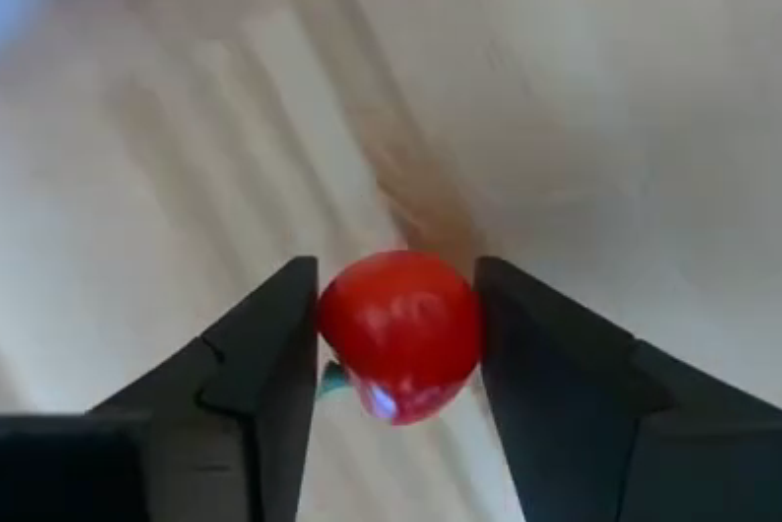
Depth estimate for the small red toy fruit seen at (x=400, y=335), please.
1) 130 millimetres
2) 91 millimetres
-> 2
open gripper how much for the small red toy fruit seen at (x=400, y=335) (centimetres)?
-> 2.2 centimetres
